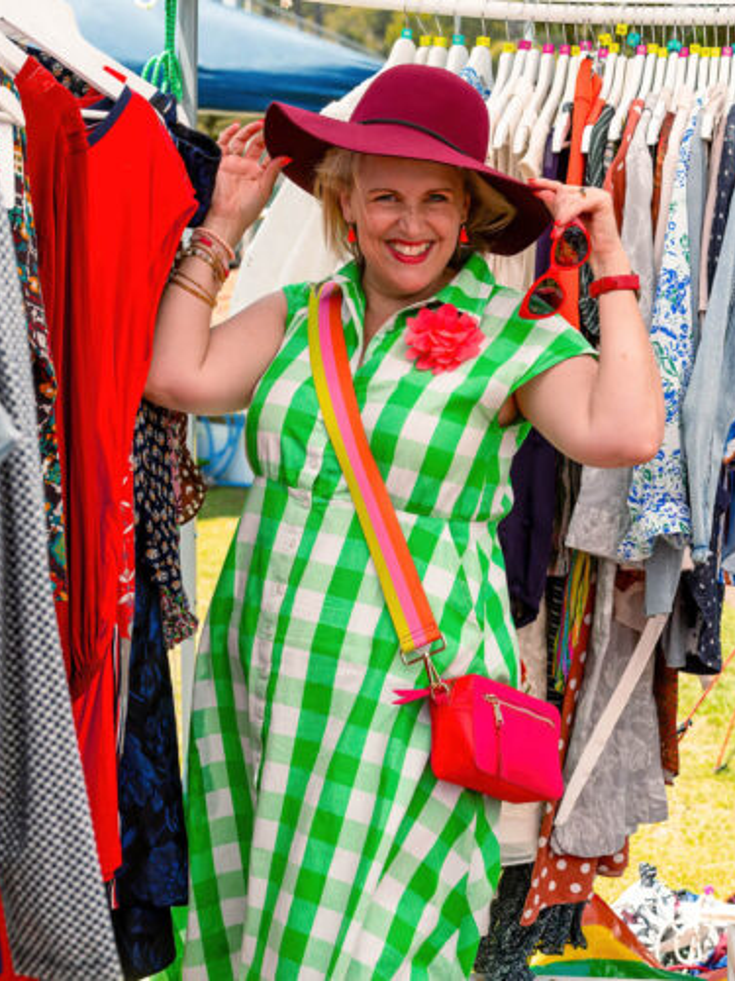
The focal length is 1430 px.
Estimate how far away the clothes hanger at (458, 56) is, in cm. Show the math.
Endpoints: (462, 35), (453, 72)
True size ≈ 8.2 cm
Size in the image = √((462 - 453)² + (72 - 35)²) = 38 px
Depth = focal length · true size / size in the image = 1430 · 8.2 / 38 = 308.6 cm
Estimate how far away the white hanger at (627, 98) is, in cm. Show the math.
Endpoints: (640, 45), (614, 140)
True size ≈ 21.3 cm
Size in the image = √((640 - 614)² + (140 - 45)²) = 98 px
Depth = focal length · true size / size in the image = 1430 · 21.3 / 98 = 310.8 cm
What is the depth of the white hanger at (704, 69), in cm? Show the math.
Endpoints: (706, 46), (700, 93)
True size ≈ 10.2 cm
Size in the image = √((706 - 700)² + (93 - 46)²) = 47 px
Depth = focal length · true size / size in the image = 1430 · 10.2 / 47 = 310.3 cm
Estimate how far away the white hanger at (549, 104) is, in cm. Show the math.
Endpoints: (561, 46), (524, 177)
True size ≈ 27.8 cm
Size in the image = √((561 - 524)² + (177 - 46)²) = 136 px
Depth = focal length · true size / size in the image = 1430 · 27.8 / 136 = 292.3 cm
